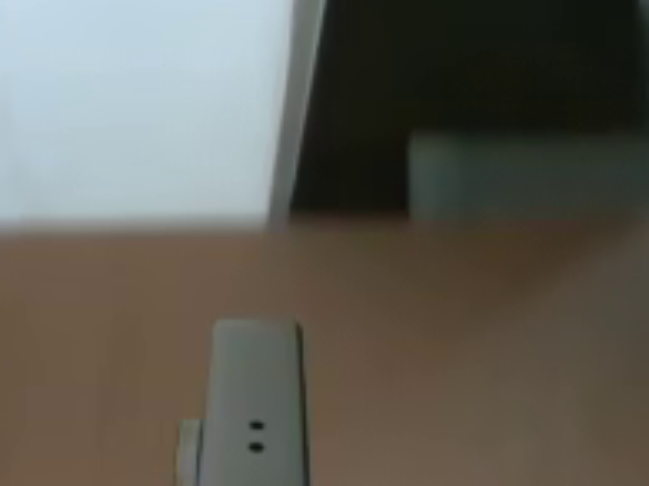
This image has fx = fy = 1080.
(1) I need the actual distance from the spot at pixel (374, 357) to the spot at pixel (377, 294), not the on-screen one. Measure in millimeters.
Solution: about 64 millimeters
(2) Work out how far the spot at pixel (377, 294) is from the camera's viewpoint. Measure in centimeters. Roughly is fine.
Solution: about 111 centimeters
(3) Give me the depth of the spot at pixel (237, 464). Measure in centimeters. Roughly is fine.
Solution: about 9 centimeters
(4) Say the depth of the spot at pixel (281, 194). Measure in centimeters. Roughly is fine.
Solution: about 106 centimeters
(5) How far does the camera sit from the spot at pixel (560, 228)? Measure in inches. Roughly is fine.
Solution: about 45 inches
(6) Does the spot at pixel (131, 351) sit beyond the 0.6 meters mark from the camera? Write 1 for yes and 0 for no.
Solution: 1
